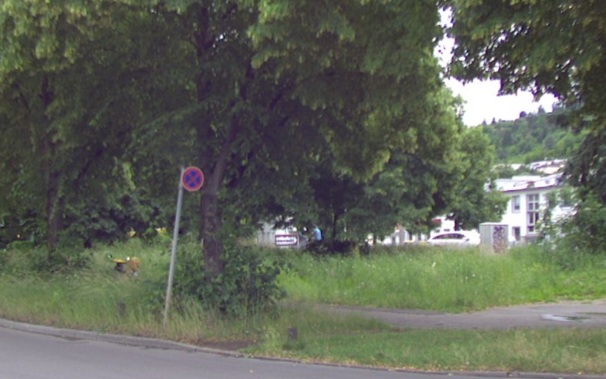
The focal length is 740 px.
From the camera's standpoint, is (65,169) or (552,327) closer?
(552,327)

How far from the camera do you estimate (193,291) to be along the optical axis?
14084 millimetres

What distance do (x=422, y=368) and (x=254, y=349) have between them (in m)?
2.84

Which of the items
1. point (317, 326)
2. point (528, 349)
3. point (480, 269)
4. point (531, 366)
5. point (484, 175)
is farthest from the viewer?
point (484, 175)

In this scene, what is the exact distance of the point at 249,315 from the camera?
13.9 m

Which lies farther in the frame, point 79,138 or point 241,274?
point 79,138

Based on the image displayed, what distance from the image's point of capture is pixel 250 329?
12957 millimetres

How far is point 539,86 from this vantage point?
14.3m

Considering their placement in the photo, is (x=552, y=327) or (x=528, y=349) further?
(x=552, y=327)

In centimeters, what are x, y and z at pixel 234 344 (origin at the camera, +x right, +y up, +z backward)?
(-116, -254, -1228)

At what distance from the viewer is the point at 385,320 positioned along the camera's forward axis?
603 inches

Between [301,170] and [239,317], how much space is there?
16.7 ft

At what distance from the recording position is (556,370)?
9.17 m

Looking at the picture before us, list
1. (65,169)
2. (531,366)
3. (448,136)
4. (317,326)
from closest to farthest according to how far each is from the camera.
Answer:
1. (531,366)
2. (317,326)
3. (448,136)
4. (65,169)

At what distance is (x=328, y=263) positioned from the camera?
83.6 ft

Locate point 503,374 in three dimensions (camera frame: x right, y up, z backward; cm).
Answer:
(243, -220, -918)

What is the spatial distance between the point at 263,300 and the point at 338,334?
5.31 ft

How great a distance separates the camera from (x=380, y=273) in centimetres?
2250

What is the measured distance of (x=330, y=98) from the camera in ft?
44.2

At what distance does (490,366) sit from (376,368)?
147 cm

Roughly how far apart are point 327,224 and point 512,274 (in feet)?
30.3

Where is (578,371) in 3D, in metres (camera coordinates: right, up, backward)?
(3.26, -2.13, -9.05)

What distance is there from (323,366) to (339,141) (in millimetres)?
7069
